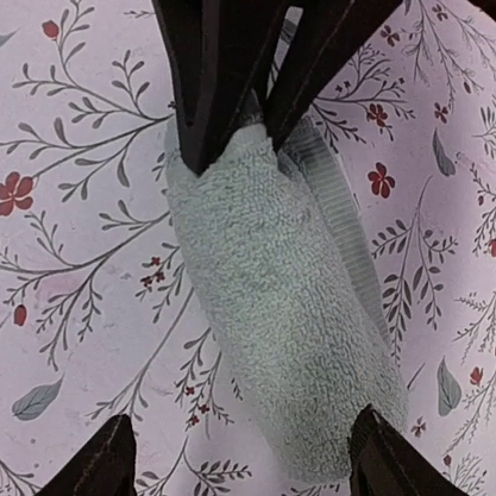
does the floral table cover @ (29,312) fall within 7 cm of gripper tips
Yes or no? No
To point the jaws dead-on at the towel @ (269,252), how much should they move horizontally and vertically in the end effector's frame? 0.8 cm right, then 3.0 cm up
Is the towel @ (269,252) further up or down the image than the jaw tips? Up
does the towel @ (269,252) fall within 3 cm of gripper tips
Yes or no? No
